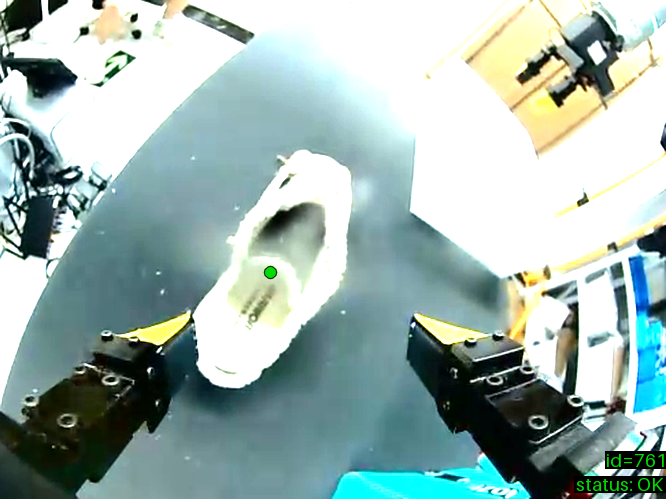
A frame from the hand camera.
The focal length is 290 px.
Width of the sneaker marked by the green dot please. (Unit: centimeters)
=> 8.4
